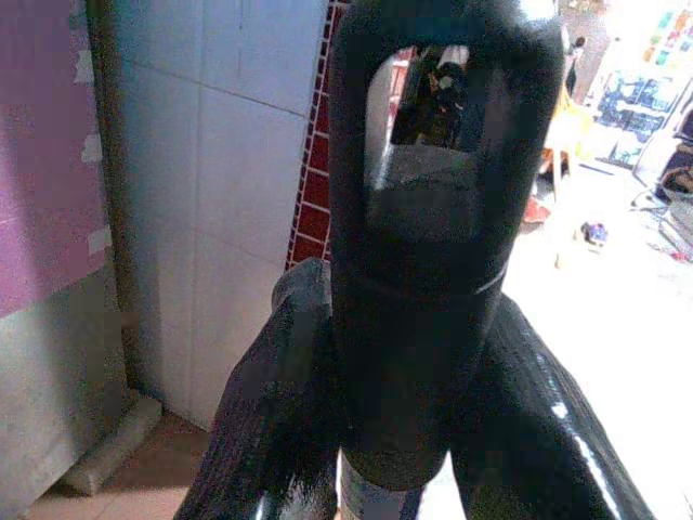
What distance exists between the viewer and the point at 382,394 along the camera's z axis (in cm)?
6.4

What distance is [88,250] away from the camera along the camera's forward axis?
0.628 meters

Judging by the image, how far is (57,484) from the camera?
2.655ft

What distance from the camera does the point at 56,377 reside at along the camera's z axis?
665 millimetres

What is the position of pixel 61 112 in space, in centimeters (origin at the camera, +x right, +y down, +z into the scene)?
(-33.7, -16.8, 52.3)

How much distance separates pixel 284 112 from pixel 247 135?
0.071 m

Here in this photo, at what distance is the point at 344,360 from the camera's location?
0.210 feet

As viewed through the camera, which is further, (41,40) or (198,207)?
(198,207)

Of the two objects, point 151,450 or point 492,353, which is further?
point 151,450

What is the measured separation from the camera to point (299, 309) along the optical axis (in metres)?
0.071

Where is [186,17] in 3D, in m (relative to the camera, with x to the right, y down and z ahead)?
(-0.203, -0.303, 0.566)

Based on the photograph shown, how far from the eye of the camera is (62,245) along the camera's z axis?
23.00 inches

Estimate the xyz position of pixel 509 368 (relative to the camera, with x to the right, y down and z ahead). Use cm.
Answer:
(2.3, 1.6, 6.2)

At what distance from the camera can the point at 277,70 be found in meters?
0.544

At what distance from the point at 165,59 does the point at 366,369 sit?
2.171 ft

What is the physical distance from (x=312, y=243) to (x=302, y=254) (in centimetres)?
2.6

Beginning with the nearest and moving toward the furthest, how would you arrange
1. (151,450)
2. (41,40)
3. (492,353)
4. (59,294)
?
1. (492,353)
2. (41,40)
3. (59,294)
4. (151,450)

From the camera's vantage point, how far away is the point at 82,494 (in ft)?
2.668

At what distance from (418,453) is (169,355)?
920 mm

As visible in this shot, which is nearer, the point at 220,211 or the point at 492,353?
the point at 492,353

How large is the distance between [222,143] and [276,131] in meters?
0.095

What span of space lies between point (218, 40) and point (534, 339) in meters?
0.601

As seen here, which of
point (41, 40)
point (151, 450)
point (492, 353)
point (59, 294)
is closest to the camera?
point (492, 353)
